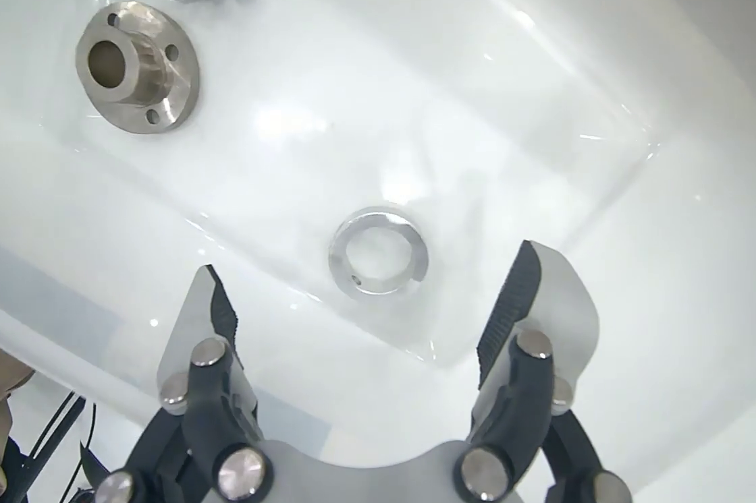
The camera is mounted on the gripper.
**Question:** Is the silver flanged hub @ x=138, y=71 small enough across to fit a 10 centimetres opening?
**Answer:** yes

